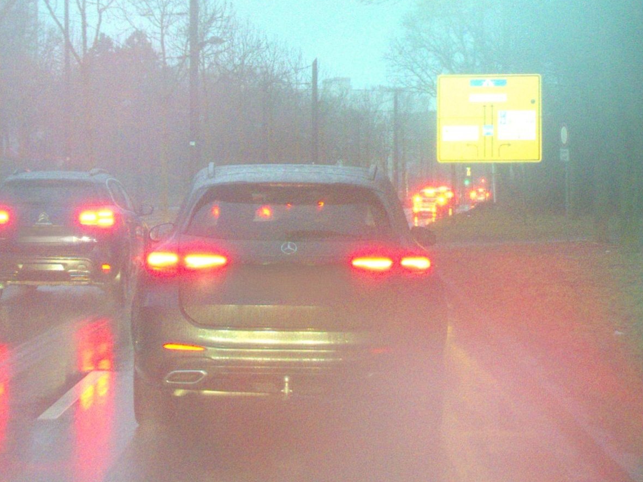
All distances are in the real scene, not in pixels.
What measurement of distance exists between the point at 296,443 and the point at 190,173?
1559 millimetres

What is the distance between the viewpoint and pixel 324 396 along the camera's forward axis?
10133mm

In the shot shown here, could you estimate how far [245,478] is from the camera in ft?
33.2

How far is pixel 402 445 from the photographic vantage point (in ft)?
33.2

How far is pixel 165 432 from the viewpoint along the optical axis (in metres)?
10.0

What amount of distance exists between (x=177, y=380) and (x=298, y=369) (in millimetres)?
652

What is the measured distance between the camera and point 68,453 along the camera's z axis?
33.3ft

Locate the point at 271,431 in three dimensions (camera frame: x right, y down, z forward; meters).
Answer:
(-0.27, 1.02, 10.10)

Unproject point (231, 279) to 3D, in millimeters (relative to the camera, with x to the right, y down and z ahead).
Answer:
(-489, 208, 10148)

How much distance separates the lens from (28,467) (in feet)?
32.8

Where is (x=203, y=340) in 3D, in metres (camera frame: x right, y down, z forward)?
(-0.64, 0.53, 10.14)

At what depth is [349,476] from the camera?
33.0ft

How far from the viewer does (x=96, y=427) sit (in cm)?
1004

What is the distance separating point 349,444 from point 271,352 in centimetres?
65

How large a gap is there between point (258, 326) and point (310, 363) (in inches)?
13.4

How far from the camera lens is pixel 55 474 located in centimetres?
996

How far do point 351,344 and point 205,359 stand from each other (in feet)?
2.61

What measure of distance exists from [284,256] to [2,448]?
182cm
